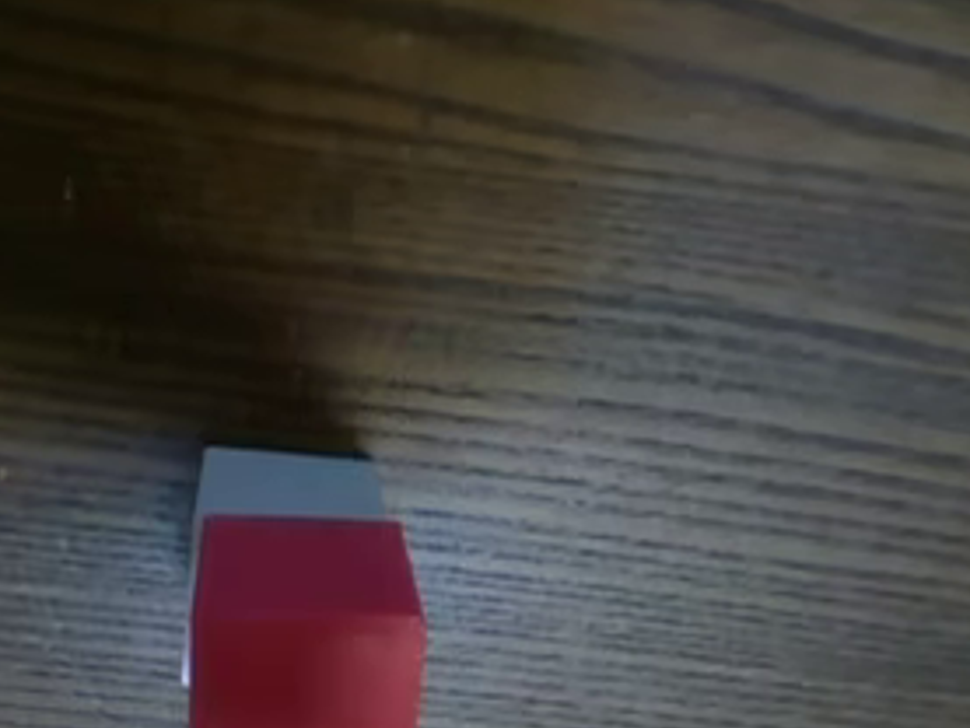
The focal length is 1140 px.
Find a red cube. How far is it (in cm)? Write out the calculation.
Pixel: (306, 596)
Endpoints: (195, 659), (422, 667)
Size in the image = √((422 - 195)² + (667 - 659)²) = 227 px
Actual size ≈ 2.5 cm
Depth = focal length · actual size / size in the image = 1140 · 2.5 / 227 = 12.6 cm
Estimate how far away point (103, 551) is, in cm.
17.5
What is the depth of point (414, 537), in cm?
17.6
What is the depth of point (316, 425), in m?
0.169
